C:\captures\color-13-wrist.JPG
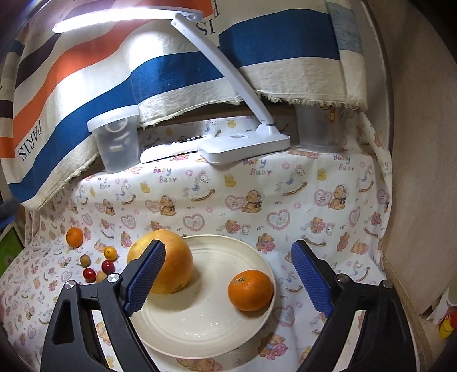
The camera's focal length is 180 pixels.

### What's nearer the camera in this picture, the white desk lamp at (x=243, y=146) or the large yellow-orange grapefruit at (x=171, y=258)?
large yellow-orange grapefruit

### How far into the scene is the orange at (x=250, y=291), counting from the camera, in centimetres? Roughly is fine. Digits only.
16

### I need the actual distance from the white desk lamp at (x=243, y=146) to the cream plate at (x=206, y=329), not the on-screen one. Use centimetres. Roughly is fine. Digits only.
22

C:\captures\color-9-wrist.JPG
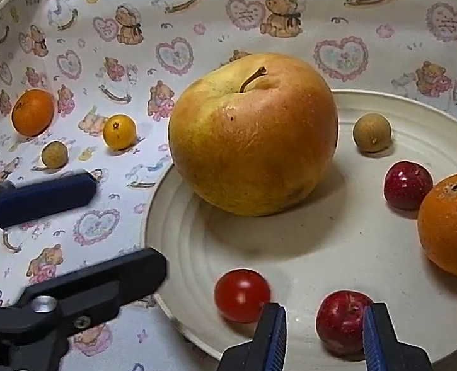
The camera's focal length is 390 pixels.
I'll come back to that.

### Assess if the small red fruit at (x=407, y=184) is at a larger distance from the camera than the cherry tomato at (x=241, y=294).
Yes.

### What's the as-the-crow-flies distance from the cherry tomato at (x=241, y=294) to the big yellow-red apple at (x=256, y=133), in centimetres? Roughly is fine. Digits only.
7

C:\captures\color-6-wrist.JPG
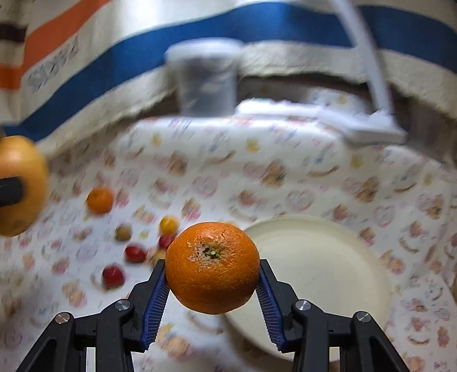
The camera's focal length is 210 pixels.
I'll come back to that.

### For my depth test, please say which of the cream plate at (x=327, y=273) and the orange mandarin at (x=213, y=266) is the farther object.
cream plate

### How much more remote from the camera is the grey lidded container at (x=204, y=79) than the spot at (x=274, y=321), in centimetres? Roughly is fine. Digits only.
17

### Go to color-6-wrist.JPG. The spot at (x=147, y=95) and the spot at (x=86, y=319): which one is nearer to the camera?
spot at (x=86, y=319)

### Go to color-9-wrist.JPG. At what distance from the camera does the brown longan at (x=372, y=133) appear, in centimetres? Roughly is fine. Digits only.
22

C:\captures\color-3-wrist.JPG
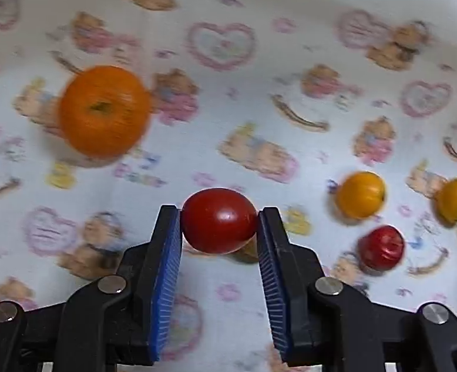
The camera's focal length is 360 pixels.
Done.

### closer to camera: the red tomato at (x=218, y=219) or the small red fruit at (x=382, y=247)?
red tomato

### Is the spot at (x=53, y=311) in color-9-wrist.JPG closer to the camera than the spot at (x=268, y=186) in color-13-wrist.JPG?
Yes.

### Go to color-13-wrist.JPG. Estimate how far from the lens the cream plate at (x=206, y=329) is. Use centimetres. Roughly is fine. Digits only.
15

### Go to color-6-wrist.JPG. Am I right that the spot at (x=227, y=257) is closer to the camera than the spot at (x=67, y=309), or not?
Yes.

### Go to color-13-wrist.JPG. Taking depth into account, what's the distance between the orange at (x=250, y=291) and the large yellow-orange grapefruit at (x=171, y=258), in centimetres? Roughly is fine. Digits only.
9

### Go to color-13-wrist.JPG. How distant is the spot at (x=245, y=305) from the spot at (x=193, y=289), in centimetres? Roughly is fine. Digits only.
8

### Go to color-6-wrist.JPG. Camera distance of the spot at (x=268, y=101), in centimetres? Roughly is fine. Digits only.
28

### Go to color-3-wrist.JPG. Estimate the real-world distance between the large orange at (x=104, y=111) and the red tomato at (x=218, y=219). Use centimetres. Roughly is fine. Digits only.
8

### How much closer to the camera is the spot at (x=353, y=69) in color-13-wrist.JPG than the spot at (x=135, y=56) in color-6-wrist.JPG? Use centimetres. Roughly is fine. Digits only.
12

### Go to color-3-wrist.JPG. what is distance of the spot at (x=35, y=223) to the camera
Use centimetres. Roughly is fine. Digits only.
16

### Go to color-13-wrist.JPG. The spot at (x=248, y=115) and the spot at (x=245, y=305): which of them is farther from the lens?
spot at (x=248, y=115)

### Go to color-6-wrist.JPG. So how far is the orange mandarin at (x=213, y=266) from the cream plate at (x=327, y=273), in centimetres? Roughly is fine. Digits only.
18

